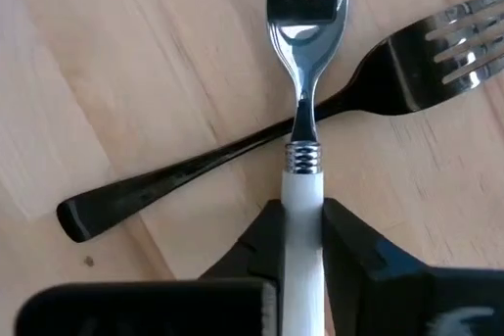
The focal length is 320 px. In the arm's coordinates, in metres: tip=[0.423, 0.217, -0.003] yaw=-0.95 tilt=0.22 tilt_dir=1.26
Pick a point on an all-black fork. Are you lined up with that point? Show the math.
All-black fork: at (275, 130)
Where the gripper would land: (301, 214)
Offset right in the image ≈ -0.009 m
Offset up in the image ≈ 0.029 m
Image right, in the arm's axes = (cos(yaw), sin(yaw)) = (cos(-0.95), sin(-0.95)) = (0.582, -0.813)
Image up, in the arm's axes = (-sin(yaw), cos(yaw)) = (0.813, 0.582)
Move = offset right * image right + offset up * image up = -0.009 * (0.582, -0.813) + 0.029 * (0.813, 0.582) = (0.018, 0.024) m
Target = tip + move = (0.423, 0.217) + (0.018, 0.024) = (0.441, 0.241) m
Length of the move = sqrt(0.018^2 + 0.024^2) = 0.030 m
Lined up (within 0.02 m)? 0.030 >= 0.02, so no
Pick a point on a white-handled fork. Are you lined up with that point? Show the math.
White-handled fork: at (301, 130)
Where the gripper would land: (301, 214)
Offset right in the image ≈ 0.000 m
Offset up in the image ≈ 0.029 m
Image right, in the arm's axes = (cos(yaw), sin(yaw)) = (cos(-0.95), sin(-0.95)) = (0.582, -0.813)
Image up, in the arm's axes = (-sin(yaw), cos(yaw)) = (0.813, 0.582)
Move = offset right * image right + offset up * image up = 0.000 * (0.582, -0.813) + 0.029 * (0.813, 0.582) = (0.024, 0.017) m
Target = tip + move = (0.423, 0.217) + (0.024, 0.017) = (0.447, 0.234) m
Length of the move = sqrt(0.024^2 + 0.017^2) = 0.029 m
Lined up (within 0.02 m)? 0.029 >= 0.02, so no
